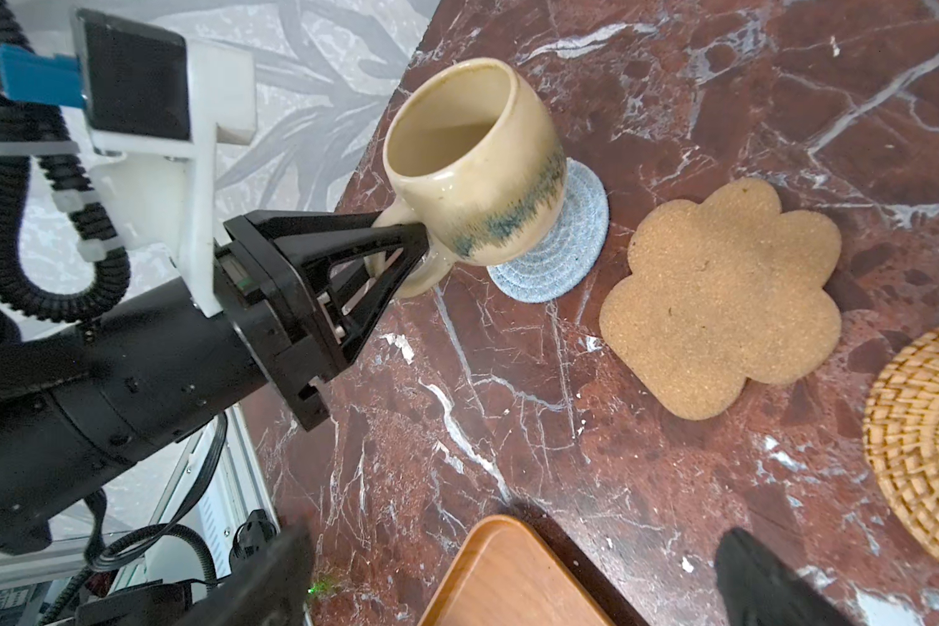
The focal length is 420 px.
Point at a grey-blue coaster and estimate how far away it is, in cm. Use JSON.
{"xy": [578, 231], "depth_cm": 29.3}
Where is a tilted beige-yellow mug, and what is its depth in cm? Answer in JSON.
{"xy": [475, 166], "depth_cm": 20.2}
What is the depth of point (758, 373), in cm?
21.2
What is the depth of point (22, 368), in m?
0.138
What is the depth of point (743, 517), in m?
0.209
